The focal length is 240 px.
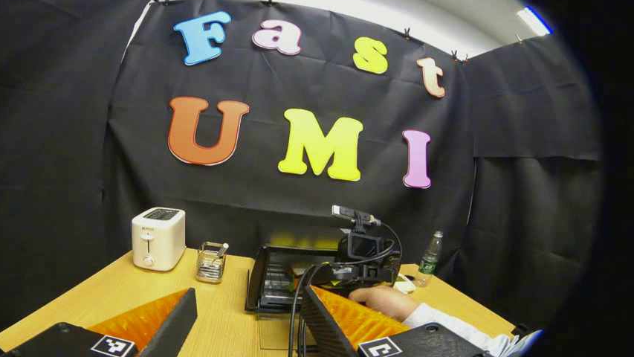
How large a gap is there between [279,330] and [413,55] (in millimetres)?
1521

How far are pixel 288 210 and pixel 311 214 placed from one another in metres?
0.090

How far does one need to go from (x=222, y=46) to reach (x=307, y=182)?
77.4cm

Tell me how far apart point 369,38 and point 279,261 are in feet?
4.134

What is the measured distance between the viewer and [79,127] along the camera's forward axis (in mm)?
497

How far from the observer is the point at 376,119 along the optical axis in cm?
104.2

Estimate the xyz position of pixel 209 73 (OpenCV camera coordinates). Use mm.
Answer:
(-413, -510, 828)

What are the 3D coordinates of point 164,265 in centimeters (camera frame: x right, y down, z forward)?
(-39.4, 26.7, 49.8)

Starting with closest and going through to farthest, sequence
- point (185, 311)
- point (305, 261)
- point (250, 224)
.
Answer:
1. point (185, 311)
2. point (305, 261)
3. point (250, 224)

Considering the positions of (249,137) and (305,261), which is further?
(249,137)

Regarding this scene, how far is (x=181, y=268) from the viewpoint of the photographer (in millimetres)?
561

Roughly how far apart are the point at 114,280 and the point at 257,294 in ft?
1.201

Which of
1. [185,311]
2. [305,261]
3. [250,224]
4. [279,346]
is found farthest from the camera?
[250,224]

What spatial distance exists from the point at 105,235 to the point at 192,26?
1.158 meters

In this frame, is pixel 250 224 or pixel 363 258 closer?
pixel 363 258

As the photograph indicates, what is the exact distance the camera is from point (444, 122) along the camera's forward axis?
1.110 meters

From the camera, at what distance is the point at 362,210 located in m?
0.976

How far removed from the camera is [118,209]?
696mm

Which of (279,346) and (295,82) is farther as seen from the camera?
(295,82)

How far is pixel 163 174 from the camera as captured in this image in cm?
75.7

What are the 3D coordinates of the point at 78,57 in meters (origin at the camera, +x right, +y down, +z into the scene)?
(-0.773, -0.525, 0.393)

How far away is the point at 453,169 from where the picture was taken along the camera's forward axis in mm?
1112

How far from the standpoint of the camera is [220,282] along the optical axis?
544mm
